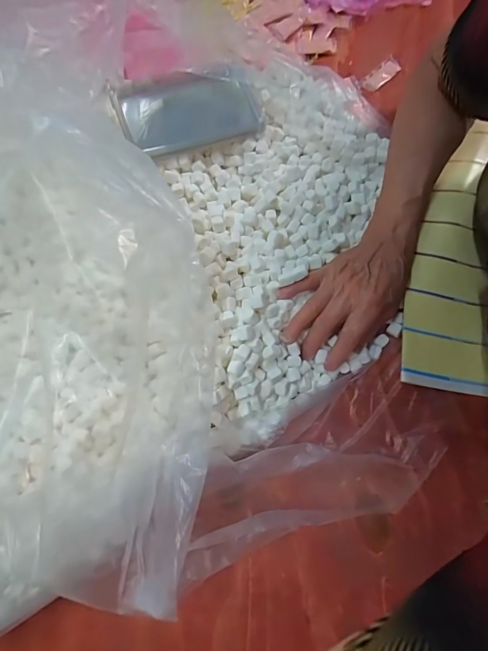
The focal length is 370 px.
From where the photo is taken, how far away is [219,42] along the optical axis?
0.411 metres

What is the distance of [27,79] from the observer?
280mm

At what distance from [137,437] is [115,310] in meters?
0.125

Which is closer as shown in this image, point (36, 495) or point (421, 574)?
point (36, 495)

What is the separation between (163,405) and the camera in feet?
1.077

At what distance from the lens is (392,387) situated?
1.194 ft

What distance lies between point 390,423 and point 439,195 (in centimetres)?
24.9

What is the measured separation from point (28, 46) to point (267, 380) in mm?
323

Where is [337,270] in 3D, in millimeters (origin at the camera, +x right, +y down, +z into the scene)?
(87, -51, 344)

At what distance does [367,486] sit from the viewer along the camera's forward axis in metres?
0.341

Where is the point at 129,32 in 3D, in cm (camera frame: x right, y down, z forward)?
(-12.7, -32.5, 41.0)

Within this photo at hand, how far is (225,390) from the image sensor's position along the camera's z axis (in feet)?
1.062

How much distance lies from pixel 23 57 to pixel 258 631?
50.5cm

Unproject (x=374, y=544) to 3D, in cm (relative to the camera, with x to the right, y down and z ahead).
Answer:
(12.0, 20.1, 33.7)

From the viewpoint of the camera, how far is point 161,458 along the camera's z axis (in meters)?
0.304

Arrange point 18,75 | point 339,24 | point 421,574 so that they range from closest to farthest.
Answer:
point 18,75 < point 421,574 < point 339,24

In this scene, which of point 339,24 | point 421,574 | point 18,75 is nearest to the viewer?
point 18,75

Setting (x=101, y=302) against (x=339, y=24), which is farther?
(x=339, y=24)

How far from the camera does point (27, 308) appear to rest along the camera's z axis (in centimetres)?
35.2

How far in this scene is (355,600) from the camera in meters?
0.328

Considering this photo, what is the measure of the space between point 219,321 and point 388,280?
156mm

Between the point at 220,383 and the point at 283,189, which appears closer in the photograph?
the point at 220,383

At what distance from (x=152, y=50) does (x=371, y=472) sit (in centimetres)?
50.5
